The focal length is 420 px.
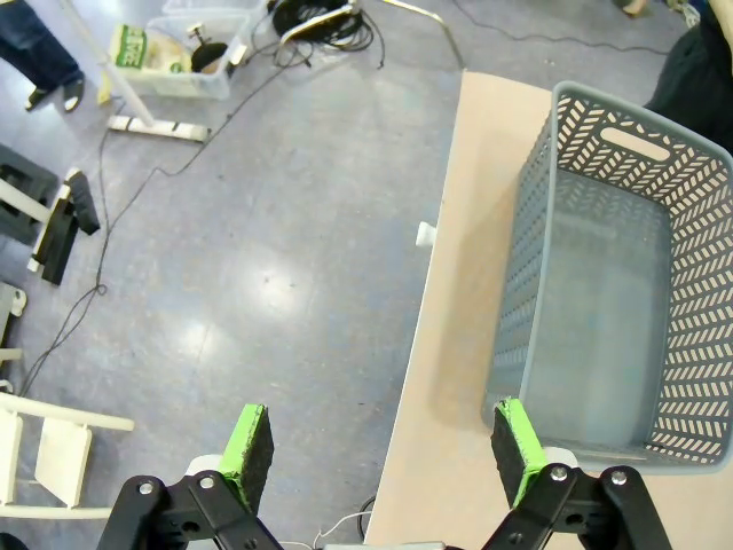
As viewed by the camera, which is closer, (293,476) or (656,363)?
(656,363)

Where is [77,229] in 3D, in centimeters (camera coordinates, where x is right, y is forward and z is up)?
(-116.6, 136.4, 18.4)

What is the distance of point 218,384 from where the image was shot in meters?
1.207

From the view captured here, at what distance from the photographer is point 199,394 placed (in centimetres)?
119.9

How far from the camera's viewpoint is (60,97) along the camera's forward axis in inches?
61.52

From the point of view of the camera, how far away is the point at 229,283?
4.223 ft

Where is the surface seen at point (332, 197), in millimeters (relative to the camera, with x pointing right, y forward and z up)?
(-122, 1348, 257)

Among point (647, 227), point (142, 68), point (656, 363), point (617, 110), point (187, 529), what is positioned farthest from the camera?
point (142, 68)

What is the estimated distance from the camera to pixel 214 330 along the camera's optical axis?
4.102ft

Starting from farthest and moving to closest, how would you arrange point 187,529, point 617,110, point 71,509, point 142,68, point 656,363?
point 142,68, point 71,509, point 656,363, point 617,110, point 187,529

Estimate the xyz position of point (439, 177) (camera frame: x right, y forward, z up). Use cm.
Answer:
(23.3, 135.7, 33.2)

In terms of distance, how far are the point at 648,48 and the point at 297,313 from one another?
211.8 cm

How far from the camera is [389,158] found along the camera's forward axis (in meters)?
1.379

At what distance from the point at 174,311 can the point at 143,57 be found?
1065 mm

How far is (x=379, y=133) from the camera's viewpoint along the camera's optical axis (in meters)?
1.408

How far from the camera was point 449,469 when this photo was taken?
35.0 centimetres

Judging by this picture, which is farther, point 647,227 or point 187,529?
point 647,227

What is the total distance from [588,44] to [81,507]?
9.454ft

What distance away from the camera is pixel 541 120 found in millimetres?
435

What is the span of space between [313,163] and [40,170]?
120.2cm

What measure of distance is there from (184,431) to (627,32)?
8.609 ft

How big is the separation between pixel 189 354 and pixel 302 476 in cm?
52.1

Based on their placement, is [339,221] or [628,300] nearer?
[628,300]
